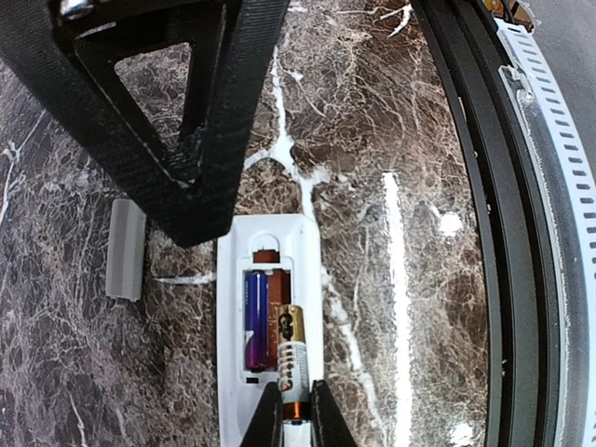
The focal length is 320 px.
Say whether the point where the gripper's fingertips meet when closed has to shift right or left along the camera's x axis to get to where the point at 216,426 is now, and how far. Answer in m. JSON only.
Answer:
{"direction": "left", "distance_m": 0.040}

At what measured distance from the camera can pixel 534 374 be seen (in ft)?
0.449

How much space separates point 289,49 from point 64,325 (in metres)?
0.234

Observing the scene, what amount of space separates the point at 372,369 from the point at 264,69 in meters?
0.142

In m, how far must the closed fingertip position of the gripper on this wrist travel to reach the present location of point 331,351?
0.060

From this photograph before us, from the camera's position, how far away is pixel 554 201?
6.38 inches

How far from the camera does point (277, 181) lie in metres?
0.174

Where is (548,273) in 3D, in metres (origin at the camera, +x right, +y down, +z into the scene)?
(0.162, 0.030, 0.153)

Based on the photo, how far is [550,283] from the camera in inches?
5.95

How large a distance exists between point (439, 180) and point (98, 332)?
0.216 m

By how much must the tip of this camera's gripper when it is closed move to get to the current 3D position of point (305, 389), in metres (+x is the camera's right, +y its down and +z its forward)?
(0.003, -0.001, 0.001)

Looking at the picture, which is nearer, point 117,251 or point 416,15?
point 117,251

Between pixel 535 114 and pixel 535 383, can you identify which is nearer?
pixel 535 383

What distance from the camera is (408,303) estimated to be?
0.154 m

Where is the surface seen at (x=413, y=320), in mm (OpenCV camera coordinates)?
(64, 49, 151)

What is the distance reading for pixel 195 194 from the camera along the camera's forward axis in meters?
0.075

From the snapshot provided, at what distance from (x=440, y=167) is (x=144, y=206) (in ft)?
0.538

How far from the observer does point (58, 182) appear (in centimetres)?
18.0

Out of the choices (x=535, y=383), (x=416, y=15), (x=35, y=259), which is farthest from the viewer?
(x=416, y=15)

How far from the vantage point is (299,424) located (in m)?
0.089

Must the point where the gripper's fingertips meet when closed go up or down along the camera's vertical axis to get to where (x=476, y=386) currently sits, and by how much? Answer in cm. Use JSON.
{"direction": "down", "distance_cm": 3.5}

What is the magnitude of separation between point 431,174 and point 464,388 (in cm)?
12.3

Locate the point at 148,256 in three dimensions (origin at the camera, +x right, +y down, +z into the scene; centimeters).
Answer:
(-7.8, 1.8, 16.4)

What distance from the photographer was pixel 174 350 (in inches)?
5.91

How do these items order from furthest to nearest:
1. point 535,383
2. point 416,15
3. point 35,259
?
point 416,15 > point 35,259 > point 535,383

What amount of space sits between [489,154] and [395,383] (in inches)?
5.95
